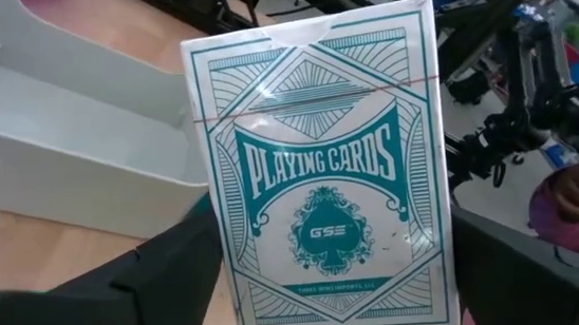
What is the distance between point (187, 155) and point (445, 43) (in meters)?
0.42

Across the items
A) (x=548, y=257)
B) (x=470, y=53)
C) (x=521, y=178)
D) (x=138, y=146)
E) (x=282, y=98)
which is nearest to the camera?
(x=548, y=257)

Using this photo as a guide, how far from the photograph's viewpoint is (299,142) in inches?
3.53

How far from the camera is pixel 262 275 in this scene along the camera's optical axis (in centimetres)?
9.7

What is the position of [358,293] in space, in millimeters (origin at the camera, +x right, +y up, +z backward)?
(19, -37, -95)

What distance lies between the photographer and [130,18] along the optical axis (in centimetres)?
41.6

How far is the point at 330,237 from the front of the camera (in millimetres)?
93

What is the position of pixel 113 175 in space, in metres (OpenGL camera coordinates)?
(-0.097, -0.007, -0.191)

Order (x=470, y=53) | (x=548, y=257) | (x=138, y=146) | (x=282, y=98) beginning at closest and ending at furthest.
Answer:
(x=548, y=257) < (x=282, y=98) < (x=138, y=146) < (x=470, y=53)

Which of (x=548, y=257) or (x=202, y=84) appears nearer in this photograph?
(x=548, y=257)

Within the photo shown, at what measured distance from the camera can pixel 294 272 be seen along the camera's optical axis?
9.6 cm

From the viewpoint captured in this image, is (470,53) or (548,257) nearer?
(548,257)

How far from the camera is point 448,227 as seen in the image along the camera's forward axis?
90mm

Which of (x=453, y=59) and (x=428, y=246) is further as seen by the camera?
(x=453, y=59)

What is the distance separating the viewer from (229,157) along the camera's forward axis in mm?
92

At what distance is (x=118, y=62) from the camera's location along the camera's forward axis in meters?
0.28

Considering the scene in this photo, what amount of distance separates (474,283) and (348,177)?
1.64 inches

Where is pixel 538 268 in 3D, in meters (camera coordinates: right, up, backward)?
(0.048, -0.021, -0.065)

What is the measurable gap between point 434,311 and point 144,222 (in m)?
0.20

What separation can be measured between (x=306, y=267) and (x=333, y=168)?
0.03 m

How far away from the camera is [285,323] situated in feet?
0.33

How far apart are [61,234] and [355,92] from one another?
0.23 meters

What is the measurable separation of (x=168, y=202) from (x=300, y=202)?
146 mm
